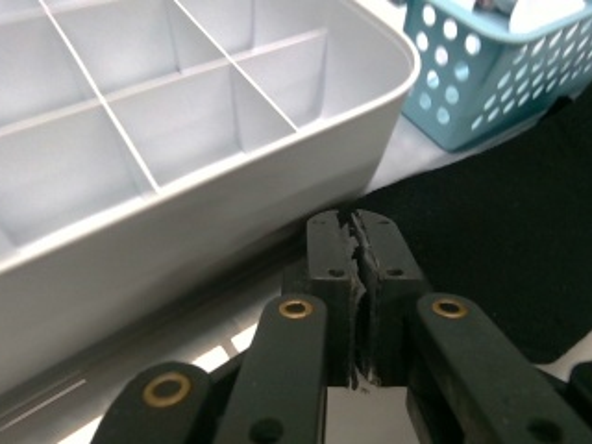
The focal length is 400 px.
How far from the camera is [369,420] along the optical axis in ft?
0.511

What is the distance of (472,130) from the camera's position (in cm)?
23.6

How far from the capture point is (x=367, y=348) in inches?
3.41

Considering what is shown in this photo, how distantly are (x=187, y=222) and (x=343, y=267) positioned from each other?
0.216 feet

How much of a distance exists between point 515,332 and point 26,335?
0.189 meters

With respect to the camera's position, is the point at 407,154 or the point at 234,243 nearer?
the point at 234,243

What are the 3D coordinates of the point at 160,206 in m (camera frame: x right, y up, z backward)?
(-0.039, 0.005, -0.117)

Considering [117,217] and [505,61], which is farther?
[505,61]

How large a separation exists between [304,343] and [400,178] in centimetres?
18.3

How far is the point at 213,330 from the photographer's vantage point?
172mm

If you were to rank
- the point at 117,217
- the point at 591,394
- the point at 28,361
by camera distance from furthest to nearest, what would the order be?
the point at 28,361 > the point at 117,217 > the point at 591,394

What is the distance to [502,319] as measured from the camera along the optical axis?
178mm

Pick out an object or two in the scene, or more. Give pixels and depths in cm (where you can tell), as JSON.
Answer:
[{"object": "blue perforated basket", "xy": [505, 84], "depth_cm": 21.0}, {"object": "black knit cloth", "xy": [524, 230], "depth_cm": 20.2}, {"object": "grey divided tray", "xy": [143, 158]}]

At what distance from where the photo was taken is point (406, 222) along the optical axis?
0.656ft

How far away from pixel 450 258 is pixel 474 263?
1.2 cm

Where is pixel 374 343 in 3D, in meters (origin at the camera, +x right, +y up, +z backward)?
(0.016, -0.025, -0.083)

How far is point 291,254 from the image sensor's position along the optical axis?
19.6 centimetres

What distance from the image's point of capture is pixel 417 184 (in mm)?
214
